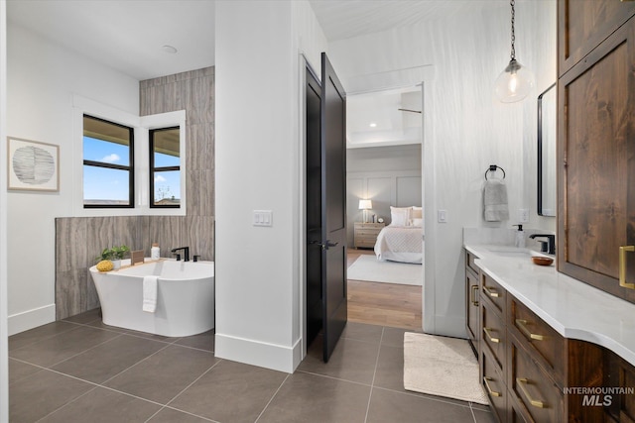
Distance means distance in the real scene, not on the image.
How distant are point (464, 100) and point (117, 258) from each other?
3.95 metres

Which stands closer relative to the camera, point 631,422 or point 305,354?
point 631,422

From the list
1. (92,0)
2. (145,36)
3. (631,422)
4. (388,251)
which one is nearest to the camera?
(631,422)

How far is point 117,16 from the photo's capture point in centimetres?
256

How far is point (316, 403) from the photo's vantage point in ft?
5.55

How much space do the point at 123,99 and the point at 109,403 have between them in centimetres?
348

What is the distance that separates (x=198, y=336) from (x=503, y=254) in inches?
105

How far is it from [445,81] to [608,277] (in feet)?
6.90

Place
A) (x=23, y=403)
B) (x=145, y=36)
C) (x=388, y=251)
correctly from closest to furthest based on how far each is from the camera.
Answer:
(x=23, y=403) → (x=145, y=36) → (x=388, y=251)

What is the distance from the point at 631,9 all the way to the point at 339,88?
1920mm

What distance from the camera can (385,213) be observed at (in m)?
7.92

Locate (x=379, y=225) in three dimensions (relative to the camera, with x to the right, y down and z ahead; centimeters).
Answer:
(165, 37, 750)

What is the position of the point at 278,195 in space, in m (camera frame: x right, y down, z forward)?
(-0.28, -0.12, 2.04)

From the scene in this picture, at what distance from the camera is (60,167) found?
294 cm

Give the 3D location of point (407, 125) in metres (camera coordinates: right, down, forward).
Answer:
(2.10, -2.02, 6.59)

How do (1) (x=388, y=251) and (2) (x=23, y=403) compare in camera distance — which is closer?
(2) (x=23, y=403)

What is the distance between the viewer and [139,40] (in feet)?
9.60

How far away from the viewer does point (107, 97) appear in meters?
3.44

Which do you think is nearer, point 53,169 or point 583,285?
point 583,285

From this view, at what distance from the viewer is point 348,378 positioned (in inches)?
76.5

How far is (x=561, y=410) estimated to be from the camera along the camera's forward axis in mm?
848

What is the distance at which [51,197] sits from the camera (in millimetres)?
2873

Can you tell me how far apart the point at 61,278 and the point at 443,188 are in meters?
3.96
